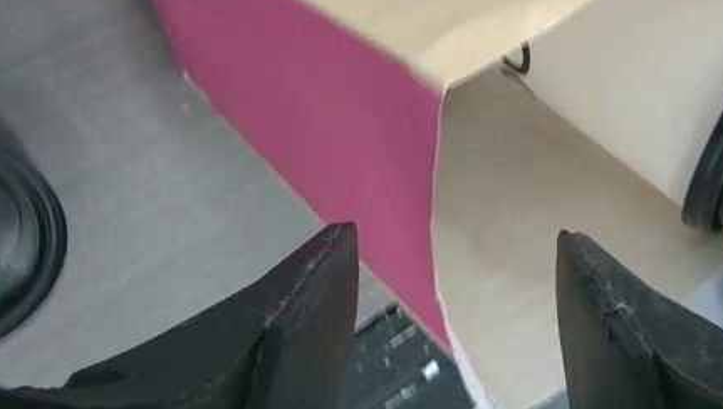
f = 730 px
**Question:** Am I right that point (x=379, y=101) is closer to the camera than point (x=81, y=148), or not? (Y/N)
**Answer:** Y.

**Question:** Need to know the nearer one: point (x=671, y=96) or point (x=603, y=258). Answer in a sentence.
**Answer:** Point (x=603, y=258) sits closer.

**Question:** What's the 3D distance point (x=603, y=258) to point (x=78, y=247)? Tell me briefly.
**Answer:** About 33.7 centimeters.

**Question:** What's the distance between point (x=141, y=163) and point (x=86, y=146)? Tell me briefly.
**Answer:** Around 2.8 centimeters.

